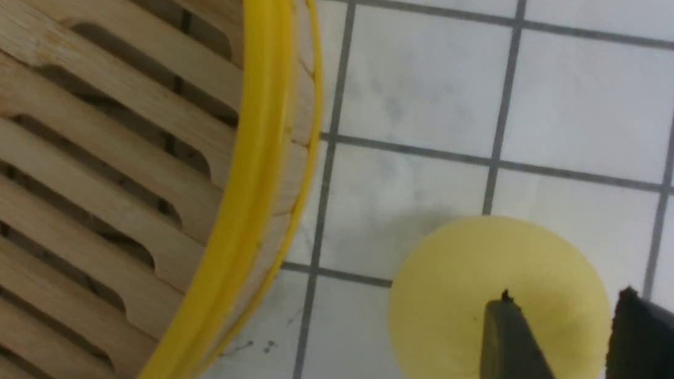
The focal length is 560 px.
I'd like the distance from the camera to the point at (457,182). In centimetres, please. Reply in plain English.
The point at (457,182) lies at roughly 16.2 centimetres from the camera.
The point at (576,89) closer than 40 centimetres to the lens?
Yes
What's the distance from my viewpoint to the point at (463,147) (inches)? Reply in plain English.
In camera coordinates, the point at (463,147) has a depth of 6.4 inches.
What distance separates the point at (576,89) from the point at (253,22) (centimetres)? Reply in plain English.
The distance separating the point at (576,89) and the point at (253,22) is roughly 10.2 centimetres.
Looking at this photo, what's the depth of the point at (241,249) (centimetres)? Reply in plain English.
The depth of the point at (241,249) is 10.2 centimetres.
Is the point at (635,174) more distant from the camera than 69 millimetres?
Yes
